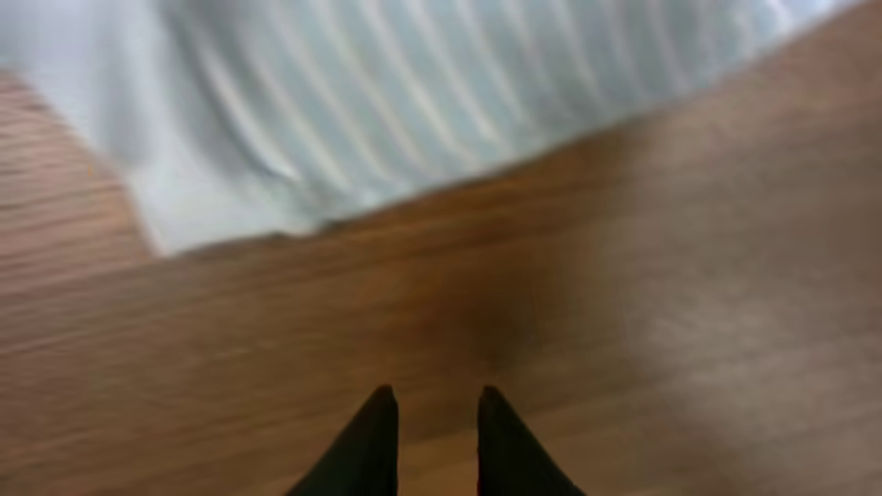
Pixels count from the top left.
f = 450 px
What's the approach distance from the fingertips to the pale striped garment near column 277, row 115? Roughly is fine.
Estimated 5 centimetres.
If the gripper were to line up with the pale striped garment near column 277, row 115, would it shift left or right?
From what I can see, left.
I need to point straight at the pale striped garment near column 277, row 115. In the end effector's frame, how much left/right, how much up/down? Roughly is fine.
It's 4 centimetres to the left and 5 centimetres up.
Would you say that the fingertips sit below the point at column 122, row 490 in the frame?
No.
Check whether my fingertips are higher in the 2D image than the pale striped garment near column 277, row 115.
No.
